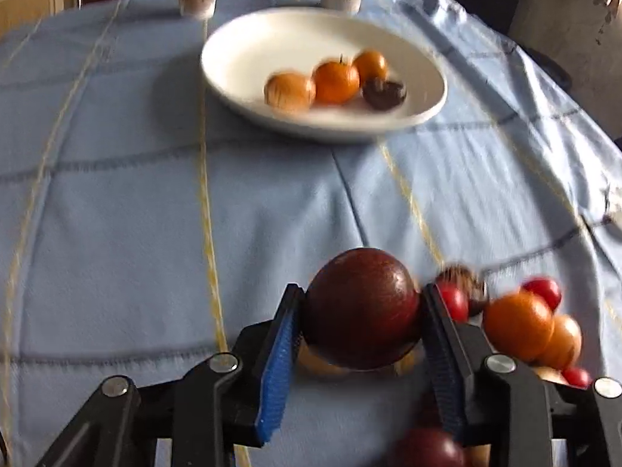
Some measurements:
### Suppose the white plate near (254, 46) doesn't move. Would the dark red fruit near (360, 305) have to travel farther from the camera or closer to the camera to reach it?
farther

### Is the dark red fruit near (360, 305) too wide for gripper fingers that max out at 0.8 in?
yes

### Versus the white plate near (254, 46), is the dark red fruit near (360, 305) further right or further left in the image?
right

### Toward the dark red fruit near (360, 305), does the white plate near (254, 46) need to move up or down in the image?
down

